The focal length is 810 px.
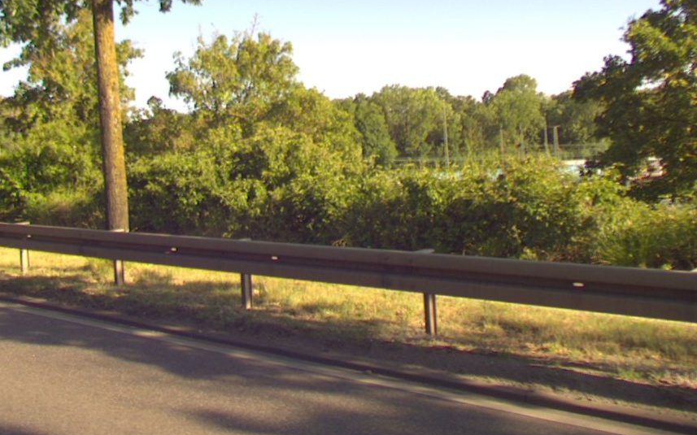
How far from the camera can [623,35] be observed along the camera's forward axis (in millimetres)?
14591

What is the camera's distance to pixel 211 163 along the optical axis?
14.4m

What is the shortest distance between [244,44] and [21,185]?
5847mm

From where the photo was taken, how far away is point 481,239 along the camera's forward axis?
34.3 ft

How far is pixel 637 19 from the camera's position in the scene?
15553 millimetres

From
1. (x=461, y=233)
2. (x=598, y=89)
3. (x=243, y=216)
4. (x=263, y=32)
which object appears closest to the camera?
(x=461, y=233)

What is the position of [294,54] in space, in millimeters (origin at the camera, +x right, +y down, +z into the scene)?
(-1156, -3294, 16763)

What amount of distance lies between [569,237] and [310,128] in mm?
8501

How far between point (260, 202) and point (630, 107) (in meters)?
6.72

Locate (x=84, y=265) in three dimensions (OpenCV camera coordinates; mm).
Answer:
(-3595, 650, 10738)

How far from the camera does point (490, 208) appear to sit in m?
10.3

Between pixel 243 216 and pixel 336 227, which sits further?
pixel 243 216

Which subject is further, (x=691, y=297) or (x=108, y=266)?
(x=108, y=266)

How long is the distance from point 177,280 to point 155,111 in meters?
12.3

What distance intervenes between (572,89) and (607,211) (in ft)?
21.9

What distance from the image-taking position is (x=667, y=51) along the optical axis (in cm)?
1365

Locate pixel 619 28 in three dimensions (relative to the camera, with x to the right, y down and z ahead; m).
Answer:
(5.05, -3.47, 15.82)

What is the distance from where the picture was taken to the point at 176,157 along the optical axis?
14761mm

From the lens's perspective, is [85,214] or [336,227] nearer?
[336,227]

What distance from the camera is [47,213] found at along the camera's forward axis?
53.5 feet

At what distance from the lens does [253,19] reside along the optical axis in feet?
56.4

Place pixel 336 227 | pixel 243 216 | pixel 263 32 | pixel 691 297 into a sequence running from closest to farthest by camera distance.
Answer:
pixel 691 297 < pixel 336 227 < pixel 243 216 < pixel 263 32

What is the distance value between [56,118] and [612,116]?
1254 centimetres
